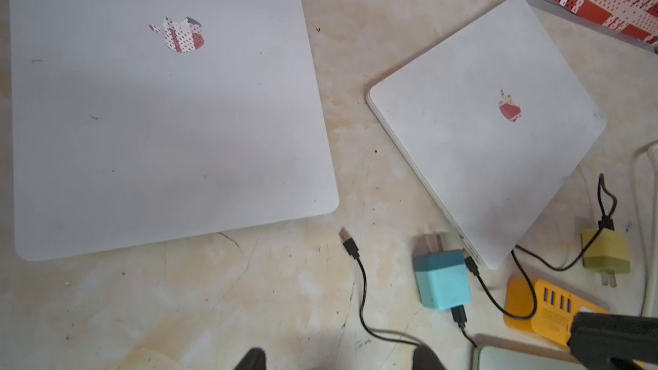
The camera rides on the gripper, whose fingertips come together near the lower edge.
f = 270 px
Operator: Looking at the image, how far left or right of the fingertips is the olive charger @ column 605, row 253?
Robot: 0.306 metres right
Operator: What distance along the pointing axis separates the jaws from the olive charger @ column 605, row 253?
Robot: 0.192 metres
